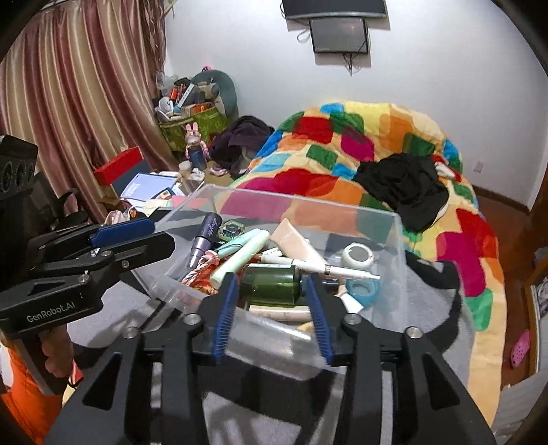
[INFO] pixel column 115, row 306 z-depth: 21.4 centimeters.
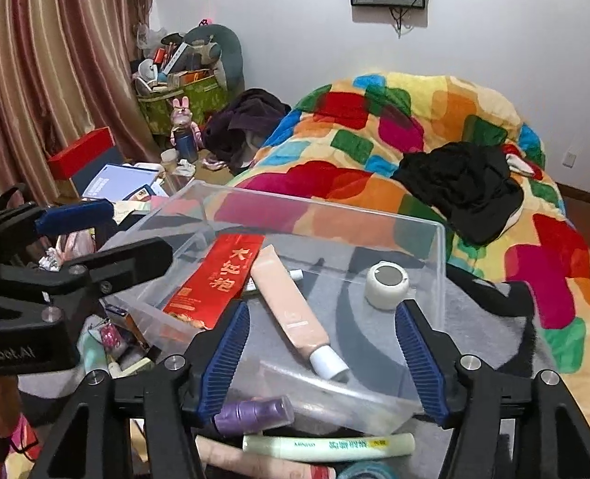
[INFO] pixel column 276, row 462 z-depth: 12.8 centimeters.
